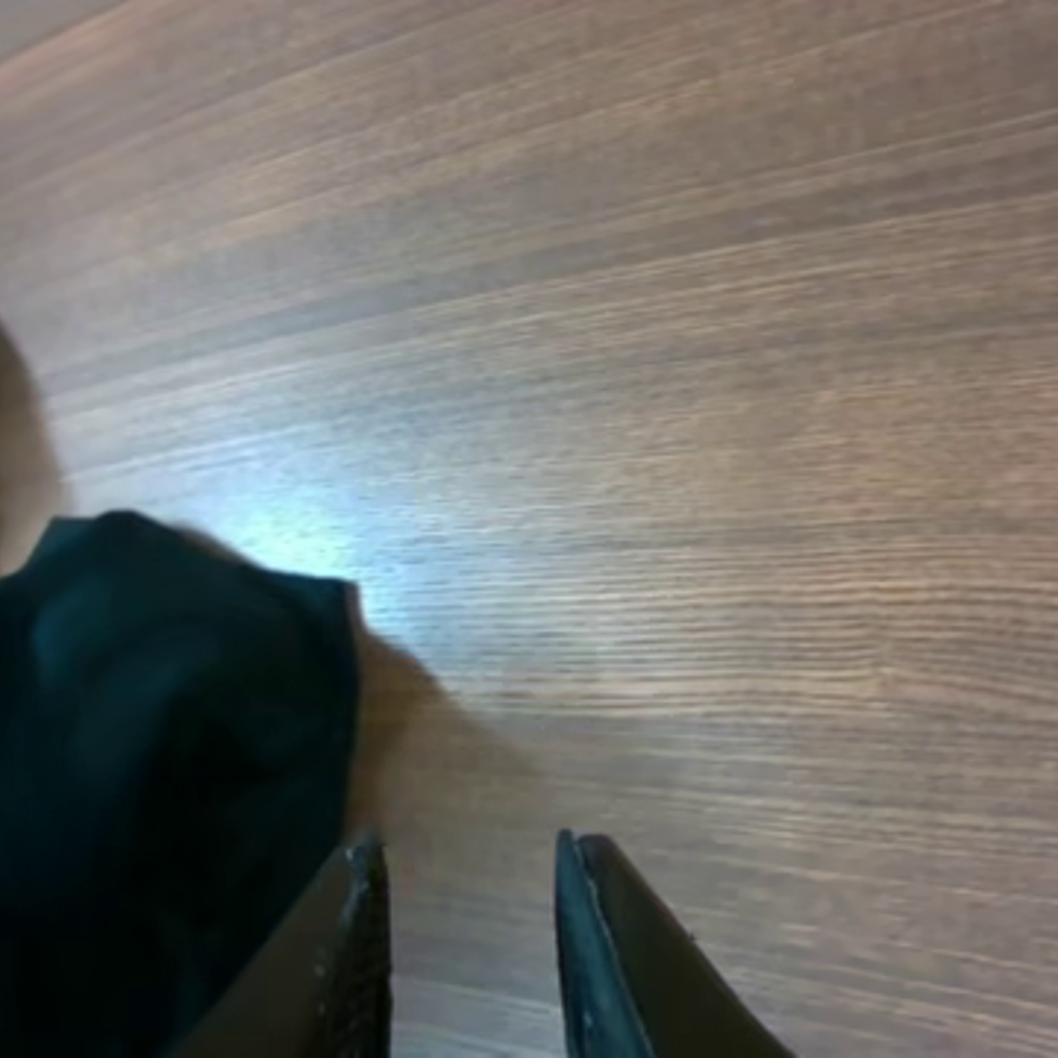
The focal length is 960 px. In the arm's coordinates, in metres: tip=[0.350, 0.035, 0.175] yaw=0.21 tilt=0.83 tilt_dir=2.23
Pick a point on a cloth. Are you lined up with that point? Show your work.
Cloth: at (48, 774)
Going straight down, the gripper lands at: (793, 840)
Error right in the image ≈ -0.195 m
Error up in the image ≈ 0.017 m
Image right, in the arm's axes = (cos(yaw), sin(yaw)) = (cos(0.21), sin(0.21)) = (0.978, 0.208)
Image up, in the arm's axes = (-sin(yaw), cos(yaw)) = (-0.208, 0.978)
Move = error right * image right + error up * image up = -0.195 * (0.978, 0.208) + 0.017 * (-0.208, 0.978) = (-0.194, -0.024) m
New position = tip + move = (0.350, 0.035) + (-0.194, -0.024) = (0.156, 0.011) m
Distance to move = sqrt((-0.194)^2 + (-0.024)^2) = 0.195 m
Lined up (within 0.02 m)? 0.195 >= 0.02, so no
